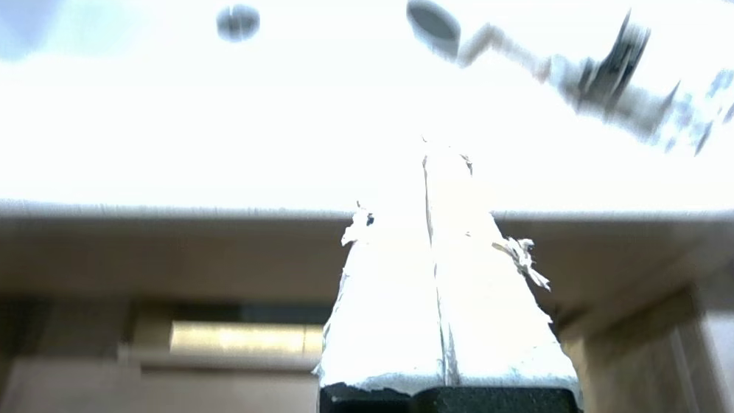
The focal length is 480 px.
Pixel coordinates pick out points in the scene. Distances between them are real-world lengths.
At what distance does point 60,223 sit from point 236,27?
355 millimetres

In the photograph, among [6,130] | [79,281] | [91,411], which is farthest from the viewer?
[91,411]

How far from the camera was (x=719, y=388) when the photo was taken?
1.700 feet

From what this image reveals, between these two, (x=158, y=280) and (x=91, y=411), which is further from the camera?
(x=91, y=411)

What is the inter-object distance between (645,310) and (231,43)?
66.1 cm

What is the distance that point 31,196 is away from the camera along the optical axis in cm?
33.7

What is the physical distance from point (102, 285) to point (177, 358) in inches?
13.23

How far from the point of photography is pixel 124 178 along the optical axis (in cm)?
34.3

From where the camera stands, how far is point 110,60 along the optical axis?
0.585 meters

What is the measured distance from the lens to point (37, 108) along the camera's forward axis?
0.378 meters

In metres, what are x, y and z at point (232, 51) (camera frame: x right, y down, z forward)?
(-0.168, -0.195, 0.591)

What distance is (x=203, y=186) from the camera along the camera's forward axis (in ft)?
1.111

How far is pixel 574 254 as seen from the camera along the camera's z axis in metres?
0.427

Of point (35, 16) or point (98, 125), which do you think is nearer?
point (98, 125)

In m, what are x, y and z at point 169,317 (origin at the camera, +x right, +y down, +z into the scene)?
(-0.349, 0.197, 0.855)

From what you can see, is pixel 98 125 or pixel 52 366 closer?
pixel 98 125

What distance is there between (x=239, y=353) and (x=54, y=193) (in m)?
0.548

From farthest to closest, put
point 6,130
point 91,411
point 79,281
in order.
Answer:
point 91,411, point 79,281, point 6,130

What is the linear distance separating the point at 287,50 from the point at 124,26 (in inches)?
8.69

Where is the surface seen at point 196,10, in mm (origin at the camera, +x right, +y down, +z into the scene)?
(-225, -259, 620)

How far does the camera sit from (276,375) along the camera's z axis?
811mm

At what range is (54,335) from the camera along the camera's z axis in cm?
83.9

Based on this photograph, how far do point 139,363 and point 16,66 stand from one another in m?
0.498
